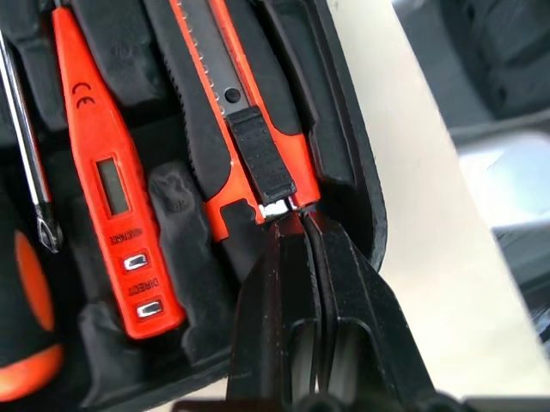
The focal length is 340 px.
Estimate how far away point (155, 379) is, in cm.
9.4
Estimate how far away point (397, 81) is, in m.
0.133
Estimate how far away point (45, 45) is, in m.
0.105
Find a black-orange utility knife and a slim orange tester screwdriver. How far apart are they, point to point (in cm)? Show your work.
Black-orange utility knife: at (248, 129), depth ≈ 10.1 cm
Slim orange tester screwdriver: at (107, 180), depth ≈ 10.0 cm
Offset across the image ≈ 4.4 cm
Depth offset = 10.1 - 10.0 = 0.1 cm
Total distance = √(offset across the image² + depth offset²) = √(4.4² + 0.1²) = 4.4 cm
